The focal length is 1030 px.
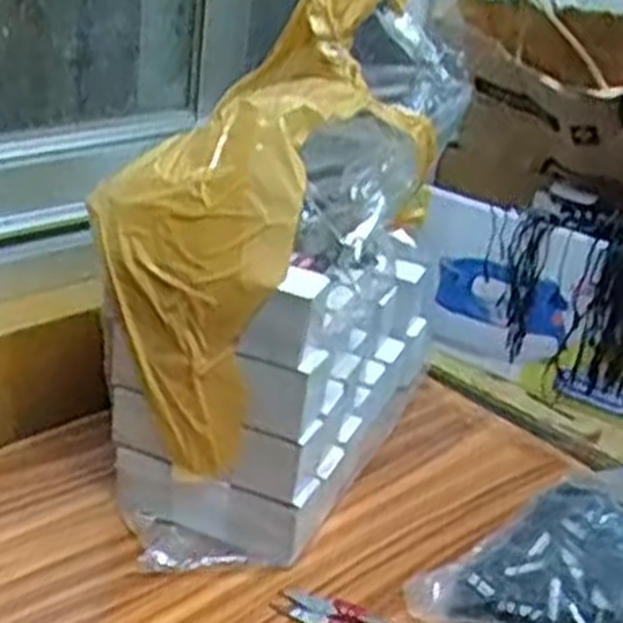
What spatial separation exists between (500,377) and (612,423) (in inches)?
3.61

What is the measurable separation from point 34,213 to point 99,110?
0.103 m

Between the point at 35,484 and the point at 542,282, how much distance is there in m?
0.401

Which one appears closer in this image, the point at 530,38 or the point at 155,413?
the point at 155,413

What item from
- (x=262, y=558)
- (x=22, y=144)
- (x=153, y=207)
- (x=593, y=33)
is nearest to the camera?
(x=153, y=207)

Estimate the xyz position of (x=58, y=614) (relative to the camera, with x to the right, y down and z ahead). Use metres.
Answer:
(-0.139, 0.166, 0.556)

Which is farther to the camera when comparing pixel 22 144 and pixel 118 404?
pixel 22 144

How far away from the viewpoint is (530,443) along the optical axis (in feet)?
2.546

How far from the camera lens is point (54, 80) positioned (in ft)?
2.518

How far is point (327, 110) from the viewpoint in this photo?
564 millimetres

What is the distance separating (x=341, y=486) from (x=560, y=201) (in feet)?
1.196

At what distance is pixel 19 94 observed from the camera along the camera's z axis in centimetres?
75.6

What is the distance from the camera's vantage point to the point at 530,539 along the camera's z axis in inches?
23.56

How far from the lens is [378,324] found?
74.5 cm

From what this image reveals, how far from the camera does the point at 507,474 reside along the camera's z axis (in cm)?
74.6

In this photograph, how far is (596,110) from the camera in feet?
2.535

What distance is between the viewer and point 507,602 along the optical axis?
563mm

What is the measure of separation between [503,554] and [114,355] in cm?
25.1

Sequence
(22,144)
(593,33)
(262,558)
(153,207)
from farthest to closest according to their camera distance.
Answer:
(593,33)
(22,144)
(262,558)
(153,207)

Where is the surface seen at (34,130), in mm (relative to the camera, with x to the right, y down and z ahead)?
(-208, -136, 768)

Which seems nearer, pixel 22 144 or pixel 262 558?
pixel 262 558

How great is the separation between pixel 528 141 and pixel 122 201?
1.423ft

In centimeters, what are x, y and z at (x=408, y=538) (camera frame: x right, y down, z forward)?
(6.4, 15.0, 68.3)
